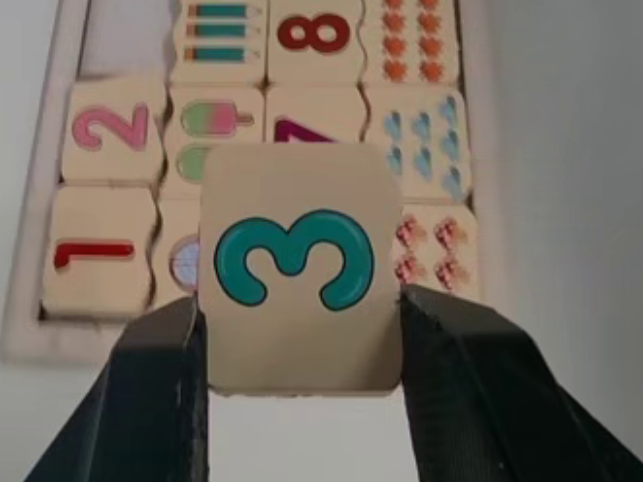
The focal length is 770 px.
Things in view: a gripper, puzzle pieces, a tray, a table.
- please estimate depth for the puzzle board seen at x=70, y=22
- 225 millimetres
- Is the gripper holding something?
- Yes, it is.
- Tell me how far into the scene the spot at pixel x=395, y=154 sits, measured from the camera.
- 212 millimetres
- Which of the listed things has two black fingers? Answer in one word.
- Gripper
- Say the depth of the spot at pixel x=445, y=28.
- 230 millimetres
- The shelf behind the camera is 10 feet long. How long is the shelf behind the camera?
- 10 feet
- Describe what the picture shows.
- A gripper with two dark fingers holds up a pale puzzle piece above a tray of other pieces printed with numbers and small pictures.
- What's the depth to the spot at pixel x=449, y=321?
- 88 millimetres
